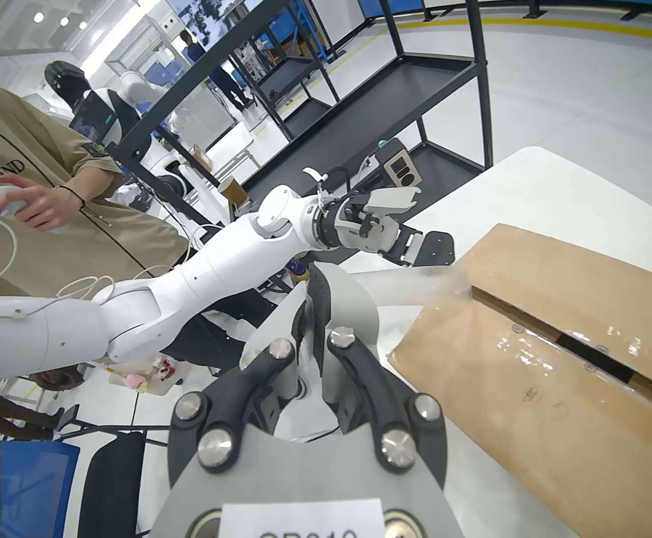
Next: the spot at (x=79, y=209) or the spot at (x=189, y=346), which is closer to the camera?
the spot at (x=79, y=209)
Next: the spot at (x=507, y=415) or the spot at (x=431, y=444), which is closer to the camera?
the spot at (x=431, y=444)
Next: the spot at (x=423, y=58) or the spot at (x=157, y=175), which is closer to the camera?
the spot at (x=423, y=58)
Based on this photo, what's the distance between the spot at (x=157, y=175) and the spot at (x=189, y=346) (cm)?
83.5 cm
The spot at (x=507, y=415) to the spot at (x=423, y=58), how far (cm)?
91.3 cm
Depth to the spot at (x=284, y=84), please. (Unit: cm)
126.3 cm
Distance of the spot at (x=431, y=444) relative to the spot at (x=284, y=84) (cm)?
158.6 cm
